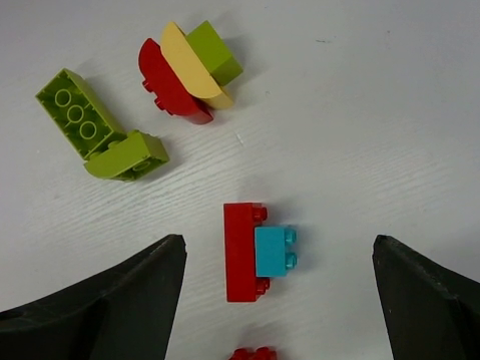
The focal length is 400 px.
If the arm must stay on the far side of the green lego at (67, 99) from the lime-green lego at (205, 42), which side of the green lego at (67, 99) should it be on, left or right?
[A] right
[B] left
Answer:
[B] left
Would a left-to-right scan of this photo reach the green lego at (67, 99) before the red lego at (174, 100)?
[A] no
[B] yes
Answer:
[B] yes
